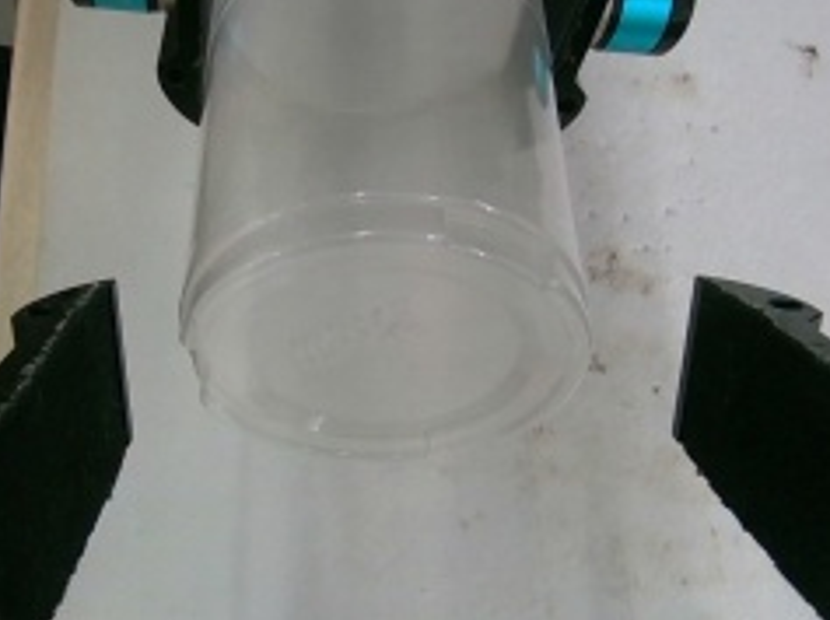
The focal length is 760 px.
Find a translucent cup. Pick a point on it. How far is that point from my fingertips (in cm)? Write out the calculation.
Where the fingertips would meet: pixel (381, 334), depth ≈ 11.2 cm
Translucent cup: pixel (386, 334), depth ≈ 10.8 cm
Forward = object depth − fingertip depth = 10.8 − 11.2 = -0.4 cm
Right of the fingertips ≈ 0.0 cm
Down from the fingertips ≈ 0.0 cm
Straight-line distance = √(forward² + right² + down²) = √((-0.4)² + 0.0² + 0.0²) = 0.4 cm
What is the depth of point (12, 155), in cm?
23.2
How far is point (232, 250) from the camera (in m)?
0.10
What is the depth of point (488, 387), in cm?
11.4
